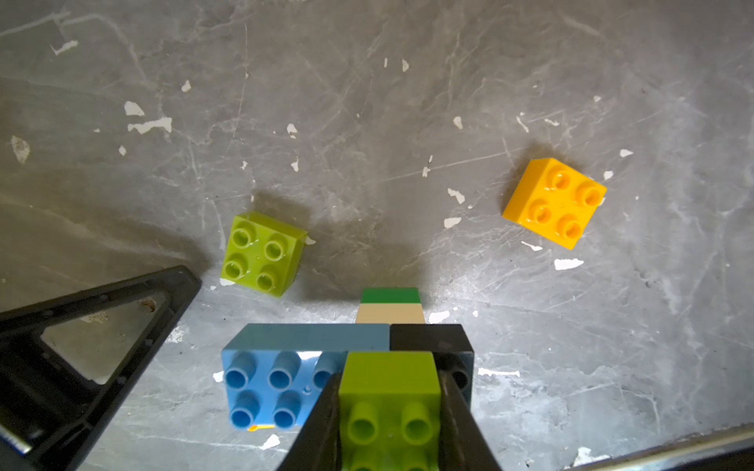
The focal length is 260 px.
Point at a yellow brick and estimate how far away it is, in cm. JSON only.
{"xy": [556, 198], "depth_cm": 11.8}
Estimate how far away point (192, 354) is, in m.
0.148
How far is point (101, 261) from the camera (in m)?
0.136
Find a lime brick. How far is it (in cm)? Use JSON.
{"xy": [388, 393], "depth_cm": 7.2}
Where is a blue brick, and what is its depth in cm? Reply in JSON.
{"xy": [281, 360], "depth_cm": 9.4}
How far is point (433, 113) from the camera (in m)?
0.128
